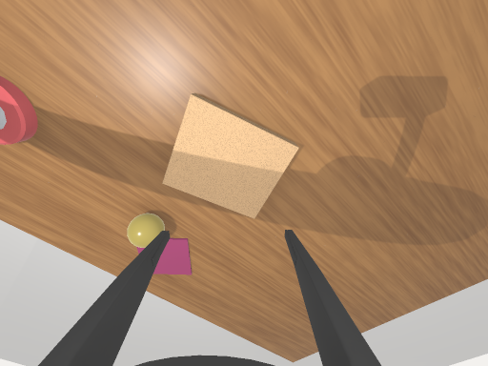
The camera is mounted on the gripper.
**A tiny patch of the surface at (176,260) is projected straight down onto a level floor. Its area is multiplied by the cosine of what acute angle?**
about 0°

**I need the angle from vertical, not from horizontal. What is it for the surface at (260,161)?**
about 90°

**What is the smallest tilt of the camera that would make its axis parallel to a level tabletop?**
about 62°

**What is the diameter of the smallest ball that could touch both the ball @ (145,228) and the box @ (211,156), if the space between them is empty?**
about 7cm

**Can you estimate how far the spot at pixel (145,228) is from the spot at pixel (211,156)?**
about 16cm

